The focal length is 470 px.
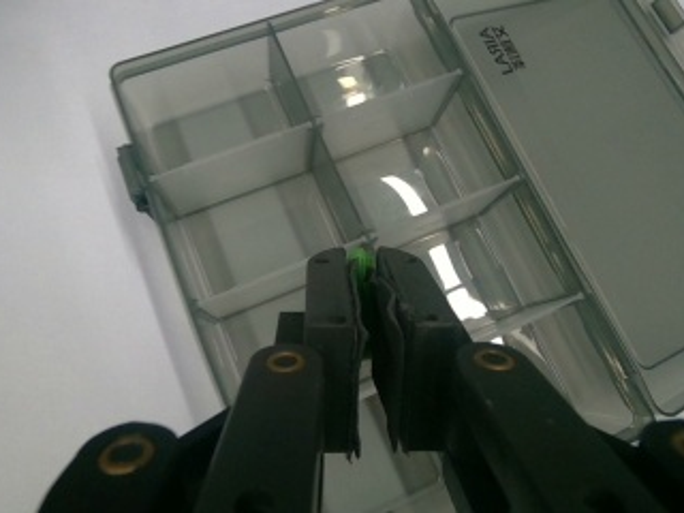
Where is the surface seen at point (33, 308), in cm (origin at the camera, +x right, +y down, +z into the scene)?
(-12.8, 2.2, 18.5)

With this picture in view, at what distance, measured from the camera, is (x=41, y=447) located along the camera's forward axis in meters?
0.17

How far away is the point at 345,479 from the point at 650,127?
22.2 centimetres

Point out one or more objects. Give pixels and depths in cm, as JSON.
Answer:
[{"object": "divider", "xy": [242, 289], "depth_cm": 15.6}]

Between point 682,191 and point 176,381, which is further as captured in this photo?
point 682,191

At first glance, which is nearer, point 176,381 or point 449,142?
point 176,381

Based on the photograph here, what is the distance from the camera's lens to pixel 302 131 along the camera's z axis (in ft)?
0.57

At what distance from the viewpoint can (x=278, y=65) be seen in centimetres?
19.0

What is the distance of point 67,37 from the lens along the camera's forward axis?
0.22 m

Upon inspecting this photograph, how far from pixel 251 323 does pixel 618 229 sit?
17.2cm

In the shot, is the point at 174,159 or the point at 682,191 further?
the point at 682,191

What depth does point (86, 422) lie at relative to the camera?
0.18 m

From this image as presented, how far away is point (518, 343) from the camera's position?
0.20 meters

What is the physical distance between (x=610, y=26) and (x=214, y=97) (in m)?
0.21

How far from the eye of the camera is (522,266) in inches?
8.37

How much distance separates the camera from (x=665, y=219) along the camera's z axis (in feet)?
0.73

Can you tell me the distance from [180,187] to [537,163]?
159mm

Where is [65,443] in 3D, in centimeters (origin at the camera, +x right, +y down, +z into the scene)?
(-10.8, 7.3, 17.5)
